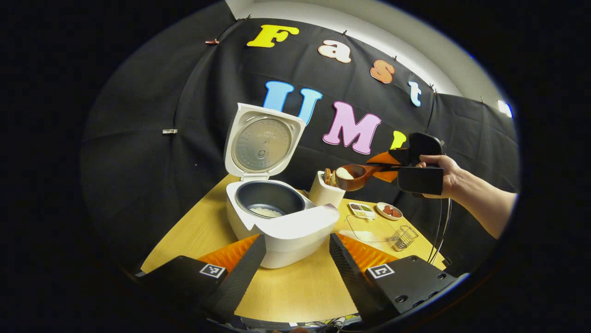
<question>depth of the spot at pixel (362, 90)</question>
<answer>The depth is 745 mm.</answer>
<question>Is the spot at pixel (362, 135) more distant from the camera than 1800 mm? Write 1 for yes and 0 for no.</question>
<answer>0</answer>
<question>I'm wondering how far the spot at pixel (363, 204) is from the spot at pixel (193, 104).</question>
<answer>Around 1221 mm.</answer>
